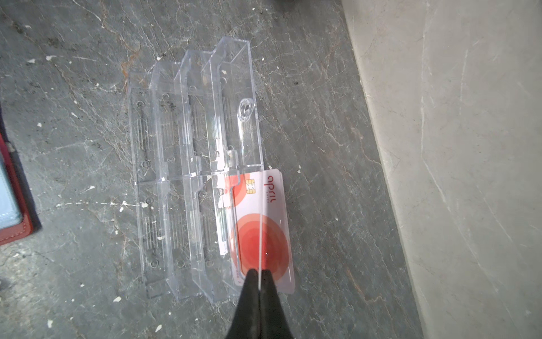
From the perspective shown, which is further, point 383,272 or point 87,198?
point 383,272

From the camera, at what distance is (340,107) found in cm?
35.3

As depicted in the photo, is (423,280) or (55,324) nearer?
(55,324)

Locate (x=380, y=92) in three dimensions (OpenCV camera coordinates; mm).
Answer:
(252, -150, 394)

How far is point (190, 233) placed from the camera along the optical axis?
0.218 metres

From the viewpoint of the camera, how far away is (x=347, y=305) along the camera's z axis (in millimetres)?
317

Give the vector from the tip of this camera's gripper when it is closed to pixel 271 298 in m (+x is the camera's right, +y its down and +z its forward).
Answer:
(0.006, -0.005, -0.022)

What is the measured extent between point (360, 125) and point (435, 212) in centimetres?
21.3

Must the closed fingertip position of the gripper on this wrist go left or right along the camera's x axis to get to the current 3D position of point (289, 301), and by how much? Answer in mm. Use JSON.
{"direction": "right", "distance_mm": 44}

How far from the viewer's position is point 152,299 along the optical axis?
197 mm

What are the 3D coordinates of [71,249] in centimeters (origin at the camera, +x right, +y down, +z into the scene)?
(-17.1, 6.8, 17.3)

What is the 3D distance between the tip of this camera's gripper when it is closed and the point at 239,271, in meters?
0.077

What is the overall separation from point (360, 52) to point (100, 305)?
1.833 ft

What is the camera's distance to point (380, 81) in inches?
15.38

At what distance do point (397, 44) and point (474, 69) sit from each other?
0.123 m

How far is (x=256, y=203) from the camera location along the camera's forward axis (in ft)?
0.514

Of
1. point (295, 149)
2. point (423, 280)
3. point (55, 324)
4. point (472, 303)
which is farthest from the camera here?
point (423, 280)

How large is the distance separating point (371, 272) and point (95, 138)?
17.81 inches

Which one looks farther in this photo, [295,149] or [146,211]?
[295,149]

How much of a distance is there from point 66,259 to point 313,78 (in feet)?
1.252

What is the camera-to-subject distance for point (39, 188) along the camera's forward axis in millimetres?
167

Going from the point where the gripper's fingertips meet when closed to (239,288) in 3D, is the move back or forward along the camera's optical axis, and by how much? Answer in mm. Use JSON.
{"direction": "forward", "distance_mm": 72}

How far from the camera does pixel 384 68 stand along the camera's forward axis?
37.7 centimetres

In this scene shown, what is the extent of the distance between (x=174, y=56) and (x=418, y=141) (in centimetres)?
43.3

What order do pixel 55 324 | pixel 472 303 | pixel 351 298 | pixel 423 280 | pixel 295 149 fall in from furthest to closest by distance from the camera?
pixel 423 280 > pixel 472 303 > pixel 351 298 > pixel 295 149 > pixel 55 324

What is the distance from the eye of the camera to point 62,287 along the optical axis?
0.168 metres

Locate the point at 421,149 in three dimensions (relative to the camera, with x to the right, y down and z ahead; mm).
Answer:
(308, -36, 361)
